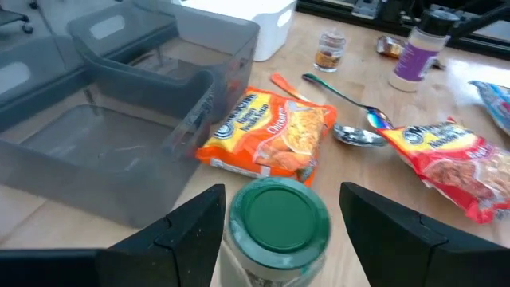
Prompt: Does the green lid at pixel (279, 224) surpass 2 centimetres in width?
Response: Yes.

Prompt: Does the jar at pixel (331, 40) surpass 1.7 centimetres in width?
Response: Yes.

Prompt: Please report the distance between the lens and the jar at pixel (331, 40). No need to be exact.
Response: 40 centimetres.

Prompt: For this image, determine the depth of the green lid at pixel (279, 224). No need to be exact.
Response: 10 centimetres.

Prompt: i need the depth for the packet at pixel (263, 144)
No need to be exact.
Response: 23 centimetres.

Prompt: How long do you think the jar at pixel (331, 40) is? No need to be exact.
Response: 7 centimetres.

